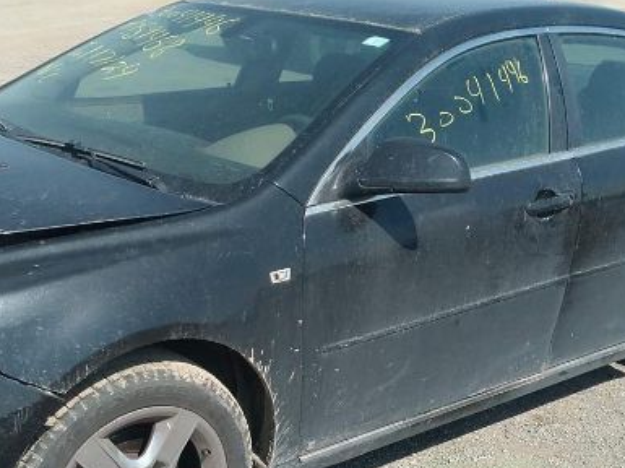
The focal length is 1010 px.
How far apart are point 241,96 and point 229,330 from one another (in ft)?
3.42

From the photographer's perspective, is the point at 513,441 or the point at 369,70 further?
the point at 513,441

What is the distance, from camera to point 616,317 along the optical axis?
14.0 ft

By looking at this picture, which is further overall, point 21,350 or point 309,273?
point 309,273

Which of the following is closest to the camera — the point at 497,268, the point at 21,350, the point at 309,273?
the point at 21,350

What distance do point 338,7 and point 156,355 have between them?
5.77 ft

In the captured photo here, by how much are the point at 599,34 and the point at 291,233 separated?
1.92m

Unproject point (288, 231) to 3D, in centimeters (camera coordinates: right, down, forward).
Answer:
(-7, -1, 301)

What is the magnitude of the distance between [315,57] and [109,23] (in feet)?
46.8

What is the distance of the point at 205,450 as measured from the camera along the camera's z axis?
9.56 feet

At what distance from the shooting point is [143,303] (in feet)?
8.72

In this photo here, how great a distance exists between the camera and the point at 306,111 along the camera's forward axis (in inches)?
132

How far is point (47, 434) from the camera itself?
2.50 metres

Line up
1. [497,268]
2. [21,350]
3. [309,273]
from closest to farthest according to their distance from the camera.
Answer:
[21,350] → [309,273] → [497,268]

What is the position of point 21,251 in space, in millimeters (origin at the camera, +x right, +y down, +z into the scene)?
(-759, 43, 2600)

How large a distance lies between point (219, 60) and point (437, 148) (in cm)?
108

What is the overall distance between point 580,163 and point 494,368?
836mm

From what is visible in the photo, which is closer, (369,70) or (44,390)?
(44,390)

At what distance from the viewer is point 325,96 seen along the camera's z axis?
339 centimetres

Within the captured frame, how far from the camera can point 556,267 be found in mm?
3833

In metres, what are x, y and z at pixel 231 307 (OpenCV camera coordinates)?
(-0.23, 0.21, 2.85)

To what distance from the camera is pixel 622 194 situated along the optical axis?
4032 millimetres

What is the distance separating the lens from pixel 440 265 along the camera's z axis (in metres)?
3.40
